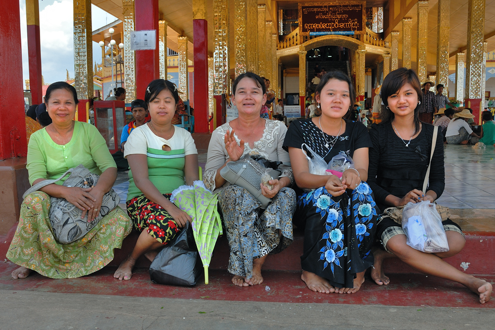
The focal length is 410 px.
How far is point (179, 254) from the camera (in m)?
2.29
